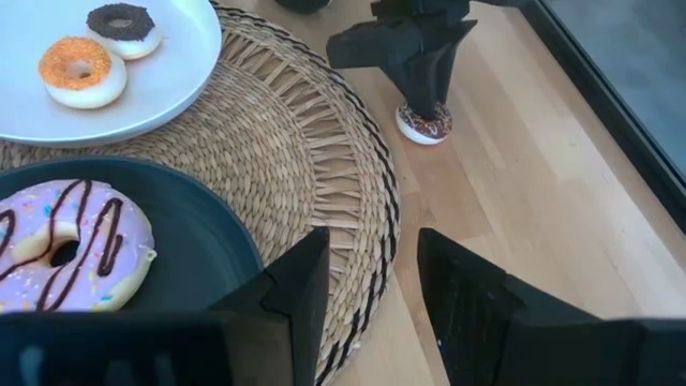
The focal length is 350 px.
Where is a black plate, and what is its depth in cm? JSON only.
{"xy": [208, 262], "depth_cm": 21.3}
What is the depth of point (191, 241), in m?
0.216
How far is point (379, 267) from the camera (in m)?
0.243
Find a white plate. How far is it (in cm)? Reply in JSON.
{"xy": [169, 74], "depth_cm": 27.3}
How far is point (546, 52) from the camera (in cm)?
41.3
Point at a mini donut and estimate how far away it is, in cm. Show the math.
Position in the image: (81, 71)
Endpoints: (62, 103), (101, 46)
Apparent span = sqrt((101 - 62)**2 + (103 - 46)**2) = 69 px
Physical span ~ 4.7 cm
Depth = focal length * physical span / apparent span = 350 * 4.7 / 69 = 23.8 cm
